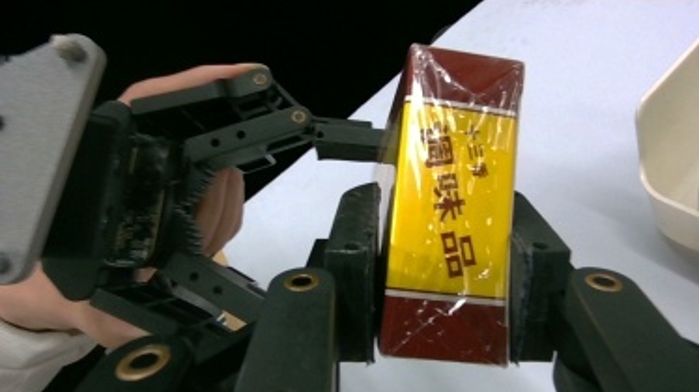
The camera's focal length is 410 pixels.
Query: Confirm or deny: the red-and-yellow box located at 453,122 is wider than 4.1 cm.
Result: No
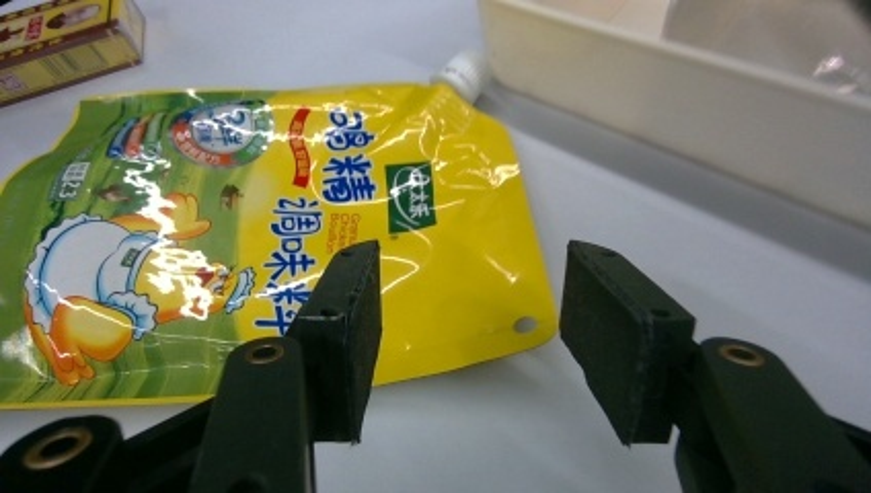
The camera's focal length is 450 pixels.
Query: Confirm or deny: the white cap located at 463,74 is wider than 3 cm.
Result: No
